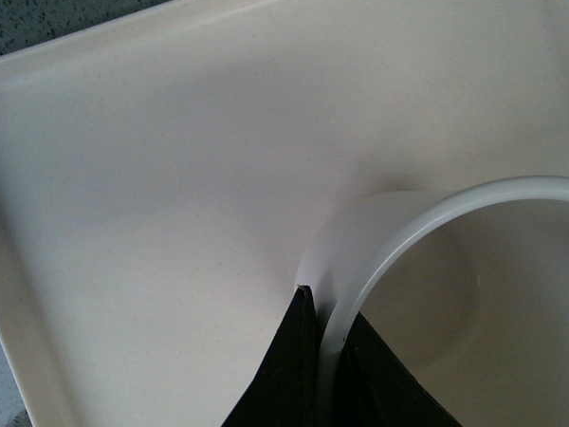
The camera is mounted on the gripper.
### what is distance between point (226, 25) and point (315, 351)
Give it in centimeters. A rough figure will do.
Around 16 centimeters, point to point.

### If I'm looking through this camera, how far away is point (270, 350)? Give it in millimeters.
Somewhere near 74 millimeters.

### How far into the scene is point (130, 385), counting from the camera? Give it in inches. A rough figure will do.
It's about 7 inches away.

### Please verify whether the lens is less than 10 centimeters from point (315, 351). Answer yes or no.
Yes

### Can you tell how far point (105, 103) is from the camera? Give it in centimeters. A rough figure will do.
Looks like 18 centimeters.

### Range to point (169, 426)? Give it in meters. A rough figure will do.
It's roughly 0.18 meters from the lens.

